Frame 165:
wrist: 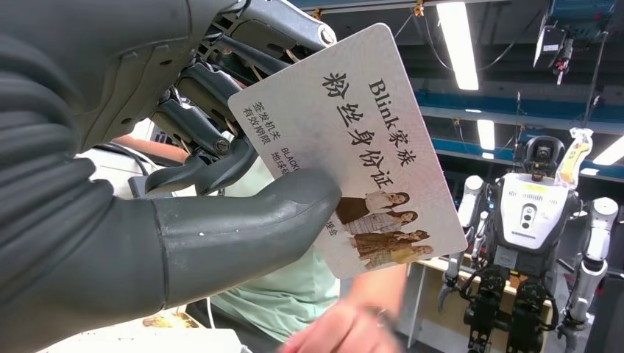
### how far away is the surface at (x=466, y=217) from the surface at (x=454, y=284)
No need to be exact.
roughly 0.4 meters

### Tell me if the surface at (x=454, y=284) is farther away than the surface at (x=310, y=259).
yes

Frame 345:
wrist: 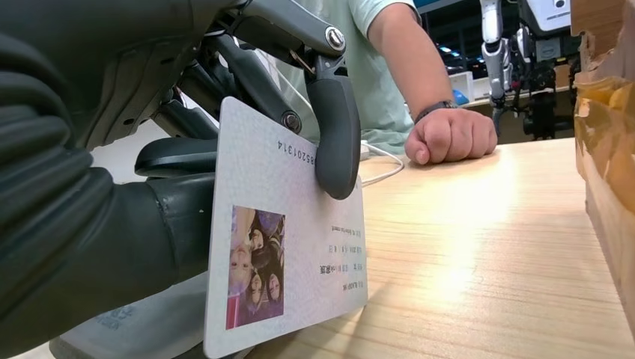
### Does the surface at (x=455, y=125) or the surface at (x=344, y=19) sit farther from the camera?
the surface at (x=344, y=19)

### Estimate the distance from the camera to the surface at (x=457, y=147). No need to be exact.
roughly 0.3 meters

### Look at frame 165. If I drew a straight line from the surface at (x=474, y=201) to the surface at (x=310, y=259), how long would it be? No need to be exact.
roughly 1.3 meters

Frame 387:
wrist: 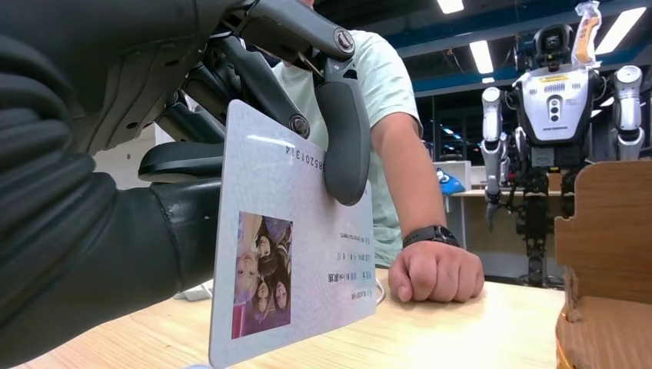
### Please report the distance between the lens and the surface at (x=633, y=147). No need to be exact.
roughly 1.4 meters

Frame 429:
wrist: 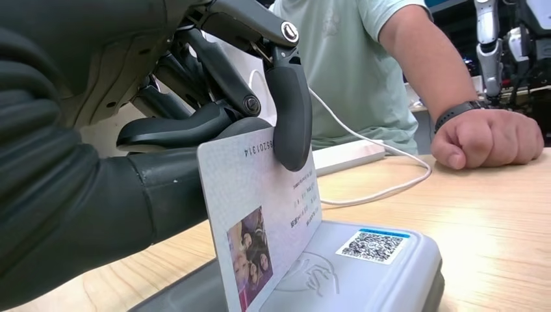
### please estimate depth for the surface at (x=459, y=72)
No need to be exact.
roughly 0.4 meters

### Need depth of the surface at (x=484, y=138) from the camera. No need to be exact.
roughly 0.3 meters

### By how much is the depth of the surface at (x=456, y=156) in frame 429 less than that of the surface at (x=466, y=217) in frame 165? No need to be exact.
1.4 meters

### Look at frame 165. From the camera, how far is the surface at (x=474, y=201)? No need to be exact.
roughly 1.7 meters

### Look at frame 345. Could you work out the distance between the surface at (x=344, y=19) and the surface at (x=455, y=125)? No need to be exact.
roughly 0.4 meters

